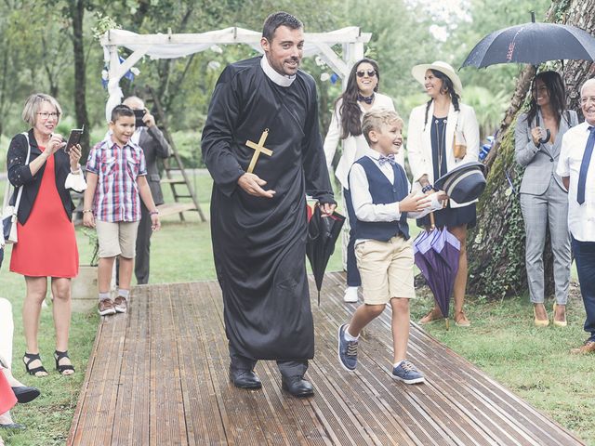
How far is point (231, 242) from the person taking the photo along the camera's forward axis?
209 inches

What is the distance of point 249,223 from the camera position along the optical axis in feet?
17.2

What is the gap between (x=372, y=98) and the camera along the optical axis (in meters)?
7.61

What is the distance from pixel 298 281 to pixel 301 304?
14cm

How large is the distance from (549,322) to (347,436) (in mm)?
3362

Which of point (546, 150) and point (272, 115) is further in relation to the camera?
point (546, 150)

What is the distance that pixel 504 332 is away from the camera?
7059mm

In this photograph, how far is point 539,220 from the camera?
23.2 feet

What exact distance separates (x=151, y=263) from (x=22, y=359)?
6.07 m

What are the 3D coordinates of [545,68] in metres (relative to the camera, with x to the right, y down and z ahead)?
(2.24, -1.40, 7.89)

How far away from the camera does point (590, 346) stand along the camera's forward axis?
627 centimetres

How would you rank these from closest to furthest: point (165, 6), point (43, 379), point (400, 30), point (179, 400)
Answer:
point (179, 400), point (43, 379), point (165, 6), point (400, 30)

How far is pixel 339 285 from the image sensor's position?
880 cm

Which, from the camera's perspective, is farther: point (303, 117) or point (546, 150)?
point (546, 150)

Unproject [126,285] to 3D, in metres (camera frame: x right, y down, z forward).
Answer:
(-1.59, 0.58, 8.12)

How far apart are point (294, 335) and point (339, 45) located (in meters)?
6.09

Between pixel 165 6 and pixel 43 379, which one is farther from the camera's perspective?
pixel 165 6

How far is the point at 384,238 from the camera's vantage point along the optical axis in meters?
5.45

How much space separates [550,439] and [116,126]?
4712mm

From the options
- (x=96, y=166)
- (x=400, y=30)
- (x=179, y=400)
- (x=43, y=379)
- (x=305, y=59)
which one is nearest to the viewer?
(x=179, y=400)

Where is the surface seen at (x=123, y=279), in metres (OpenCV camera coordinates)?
(-1.61, 0.52, 8.09)

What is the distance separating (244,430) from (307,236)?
55.7 inches

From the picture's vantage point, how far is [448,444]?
14.2ft
